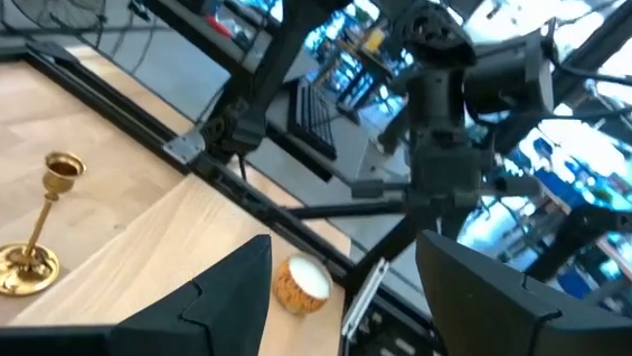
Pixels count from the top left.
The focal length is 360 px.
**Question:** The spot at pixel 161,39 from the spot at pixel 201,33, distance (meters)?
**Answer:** Roughly 2.724m.

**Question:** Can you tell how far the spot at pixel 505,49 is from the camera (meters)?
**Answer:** Roughly 0.338m.

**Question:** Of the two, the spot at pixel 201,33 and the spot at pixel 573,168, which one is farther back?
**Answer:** The spot at pixel 573,168.

